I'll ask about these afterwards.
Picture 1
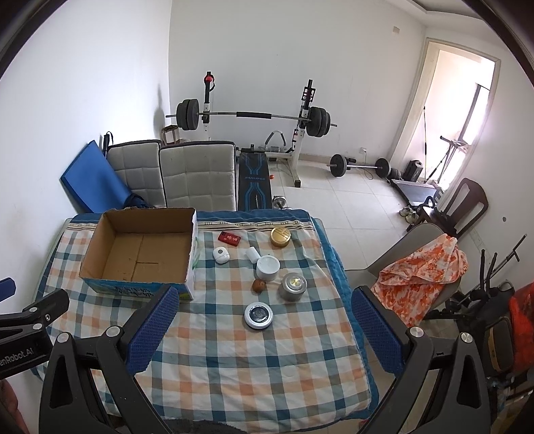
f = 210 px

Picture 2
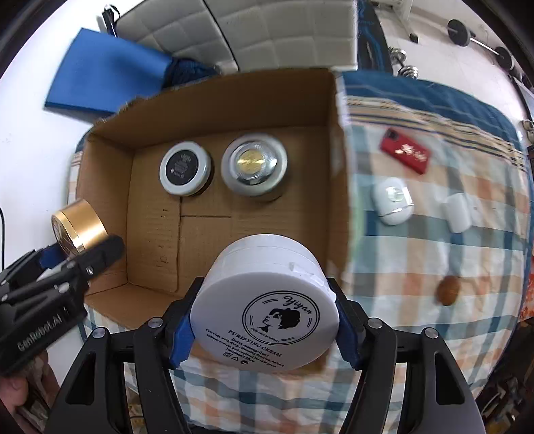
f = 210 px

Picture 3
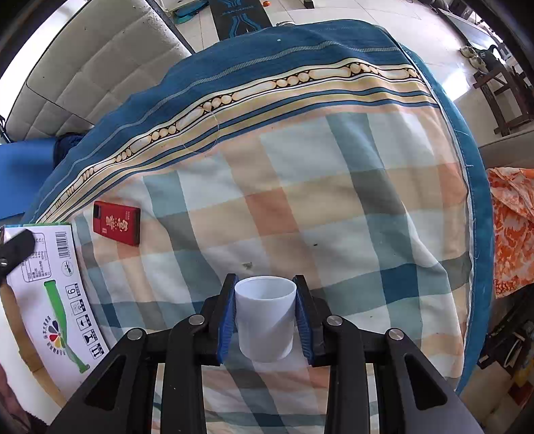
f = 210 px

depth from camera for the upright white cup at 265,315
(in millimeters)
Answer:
86
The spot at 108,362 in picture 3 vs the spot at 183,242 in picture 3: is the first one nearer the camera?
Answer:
yep
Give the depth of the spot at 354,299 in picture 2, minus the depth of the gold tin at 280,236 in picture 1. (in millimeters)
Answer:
-357
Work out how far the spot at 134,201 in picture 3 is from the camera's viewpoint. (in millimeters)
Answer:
153
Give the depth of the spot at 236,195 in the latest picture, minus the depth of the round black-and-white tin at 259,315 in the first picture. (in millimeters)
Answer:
-277
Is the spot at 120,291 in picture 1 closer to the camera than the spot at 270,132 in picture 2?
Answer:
nope
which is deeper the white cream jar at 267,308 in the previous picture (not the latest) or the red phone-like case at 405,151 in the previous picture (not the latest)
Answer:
red phone-like case
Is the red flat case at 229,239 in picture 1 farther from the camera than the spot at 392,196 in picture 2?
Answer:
yep
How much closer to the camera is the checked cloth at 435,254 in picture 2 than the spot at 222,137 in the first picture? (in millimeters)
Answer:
2020
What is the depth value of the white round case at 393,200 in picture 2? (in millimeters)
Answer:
221
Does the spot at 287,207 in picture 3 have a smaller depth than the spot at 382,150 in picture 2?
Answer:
yep
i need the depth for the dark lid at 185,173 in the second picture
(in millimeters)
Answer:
247
